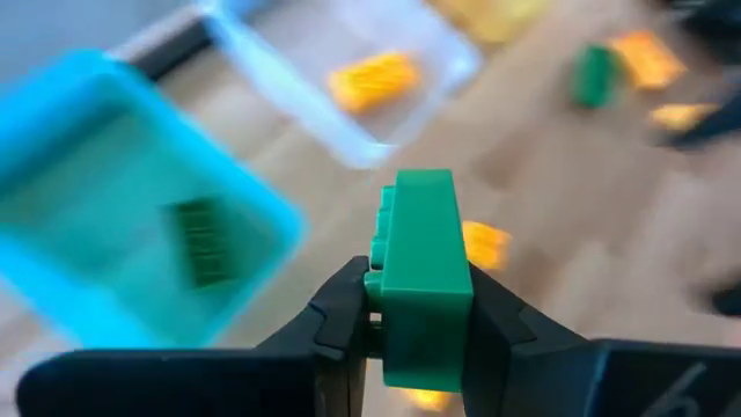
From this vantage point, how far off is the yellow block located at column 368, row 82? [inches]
The depth is 12.6 inches.
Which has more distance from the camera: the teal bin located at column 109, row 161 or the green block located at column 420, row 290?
It would be the teal bin.
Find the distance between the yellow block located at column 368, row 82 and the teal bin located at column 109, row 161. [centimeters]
About 21.1 centimeters apart.
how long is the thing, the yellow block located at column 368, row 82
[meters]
Around 0.076 meters long.
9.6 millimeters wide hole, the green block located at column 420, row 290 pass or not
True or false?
False
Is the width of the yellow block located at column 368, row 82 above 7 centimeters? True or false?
False
